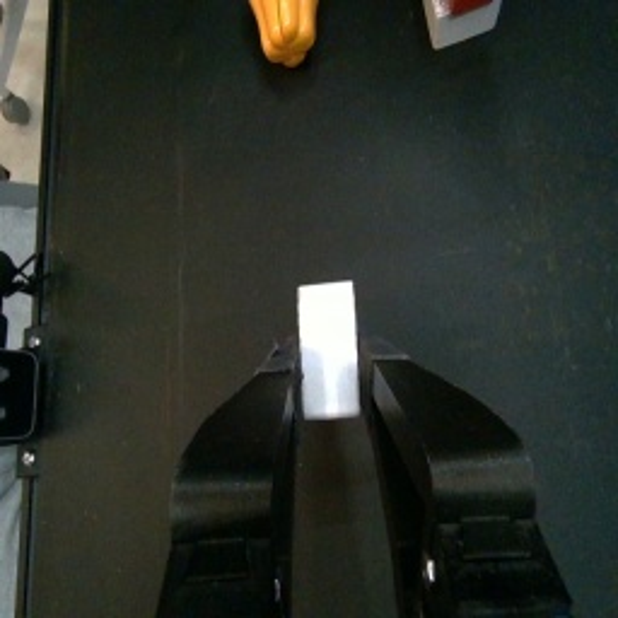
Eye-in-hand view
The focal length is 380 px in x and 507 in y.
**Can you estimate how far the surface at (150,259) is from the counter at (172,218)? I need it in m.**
About 0.033 m apart.

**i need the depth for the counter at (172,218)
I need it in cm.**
Approximately 33.1 cm.

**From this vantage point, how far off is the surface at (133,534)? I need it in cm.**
That's 28.2 cm.

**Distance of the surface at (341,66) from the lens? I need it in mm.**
Close to 328 mm.

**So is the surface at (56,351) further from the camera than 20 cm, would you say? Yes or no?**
Yes

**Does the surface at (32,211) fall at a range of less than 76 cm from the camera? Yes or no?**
Yes

